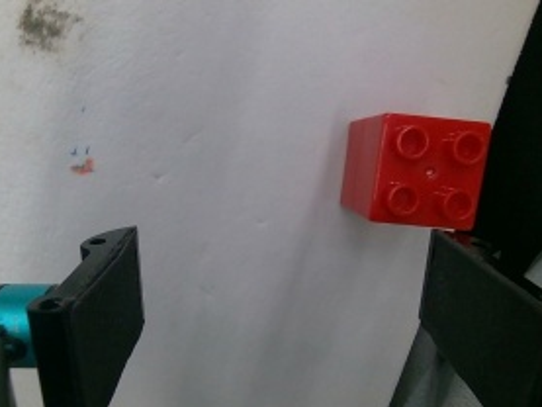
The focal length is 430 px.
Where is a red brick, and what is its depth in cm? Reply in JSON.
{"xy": [417, 171], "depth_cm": 12.1}
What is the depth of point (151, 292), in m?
0.170
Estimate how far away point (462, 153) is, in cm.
11.9
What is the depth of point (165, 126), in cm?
15.9
